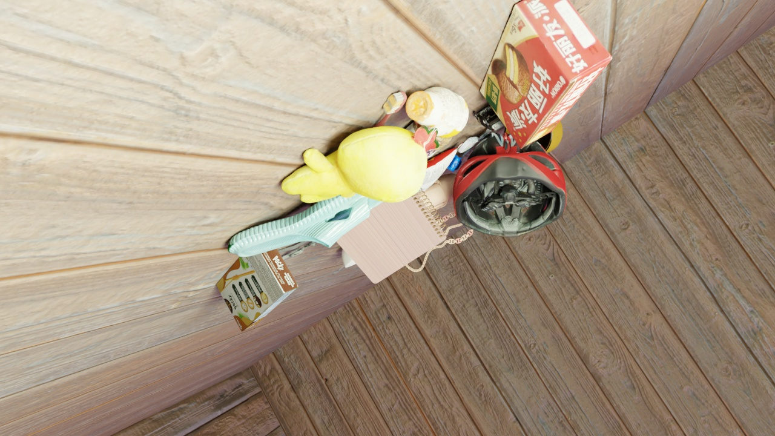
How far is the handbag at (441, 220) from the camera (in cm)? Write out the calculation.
Edges: (410, 271), (471, 229)
True size ≈ 16.1 cm
Size in pixels = √((471 - 410)² + (271 - 229)²) = 74 px
Focal length ≈ 560 px
Depth = focal length · true size / size in pixels = 560 · 16.1 / 74 = 121.8 cm
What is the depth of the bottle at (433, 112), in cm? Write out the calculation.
Edges: (405, 109), (469, 109)
True size ≈ 8.2 cm
Size in pixels = 469 - 405 = 64 px
Depth = focal length · true size / size in pixels = 560 · 8.2 / 64 = 71.8 cm
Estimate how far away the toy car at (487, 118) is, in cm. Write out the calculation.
Edges: (480, 108), (497, 131)
True size ≈ 4.6 cm
Size in pixels = √((497 - 480)² + (131 - 108)²) = 29 px
Depth = focal length · true size / size in pixels = 560 · 4.6 / 29 = 88.8 cm
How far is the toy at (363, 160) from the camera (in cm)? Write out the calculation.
Edges: (282, 180), (424, 179)
True size ≈ 18.1 cm
Size in pixels = √((424 - 282)² + (180 - 179)²) = 142 px
Depth = focal length · true size / size in pixels = 560 · 18.1 / 142 = 71.4 cm
